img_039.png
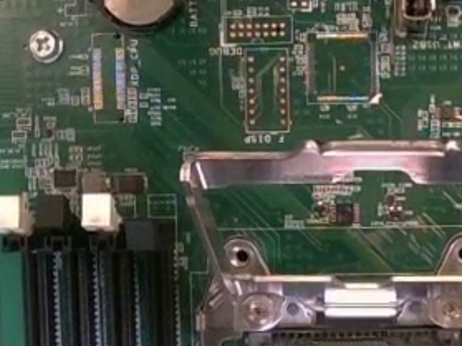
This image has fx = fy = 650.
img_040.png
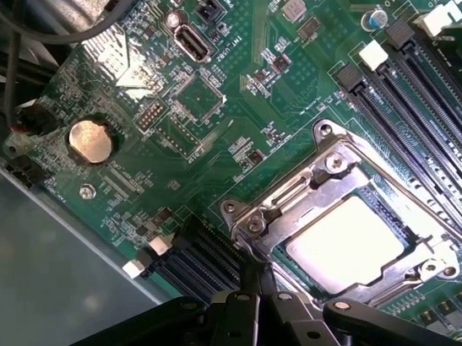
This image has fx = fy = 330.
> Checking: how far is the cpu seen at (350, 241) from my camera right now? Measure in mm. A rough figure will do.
151 millimeters
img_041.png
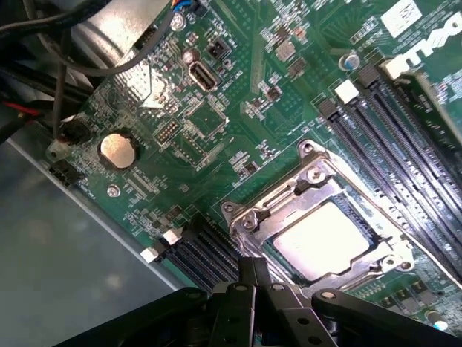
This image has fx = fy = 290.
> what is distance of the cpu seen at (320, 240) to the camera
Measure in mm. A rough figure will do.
164 millimeters
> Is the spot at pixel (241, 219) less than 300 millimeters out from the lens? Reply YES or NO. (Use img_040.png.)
YES
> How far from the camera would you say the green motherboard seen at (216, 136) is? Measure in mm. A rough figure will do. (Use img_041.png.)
158 millimeters
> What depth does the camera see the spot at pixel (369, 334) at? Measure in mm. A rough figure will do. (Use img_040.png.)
89 millimeters
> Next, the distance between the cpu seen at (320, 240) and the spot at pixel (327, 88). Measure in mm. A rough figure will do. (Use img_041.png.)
82 millimeters
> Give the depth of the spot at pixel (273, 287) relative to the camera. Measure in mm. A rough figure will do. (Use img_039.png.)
156 millimeters
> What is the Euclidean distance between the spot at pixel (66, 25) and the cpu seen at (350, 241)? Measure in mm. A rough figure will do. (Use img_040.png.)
163 millimeters
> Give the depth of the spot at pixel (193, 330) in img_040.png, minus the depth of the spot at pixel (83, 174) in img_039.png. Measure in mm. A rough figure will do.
-72 millimeters
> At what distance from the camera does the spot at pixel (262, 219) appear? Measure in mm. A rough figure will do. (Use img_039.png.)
163 millimeters
